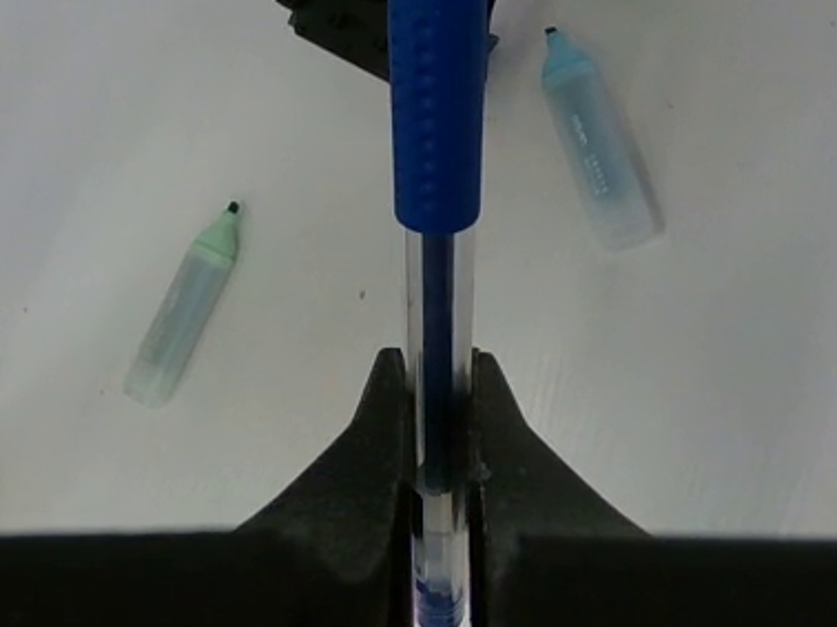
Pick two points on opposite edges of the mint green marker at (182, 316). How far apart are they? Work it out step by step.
True span: about 10.3 cm
Endpoints: (141, 401), (237, 204)
Span in pixels = sqrt((237 - 141)^2 + (401 - 204)^2) = 219 px
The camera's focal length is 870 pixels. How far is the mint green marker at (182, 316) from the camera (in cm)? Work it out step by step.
Depth = focal length * true span / span in pixels = 870 * 10.3 / 219 = 40.9 cm
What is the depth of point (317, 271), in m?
0.39
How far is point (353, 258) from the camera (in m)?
0.39
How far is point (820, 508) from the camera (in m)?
0.29
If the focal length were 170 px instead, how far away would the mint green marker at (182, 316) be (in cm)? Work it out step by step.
Depth = focal length * true span / span in pixels = 170 * 10.3 / 219 = 8.0 cm
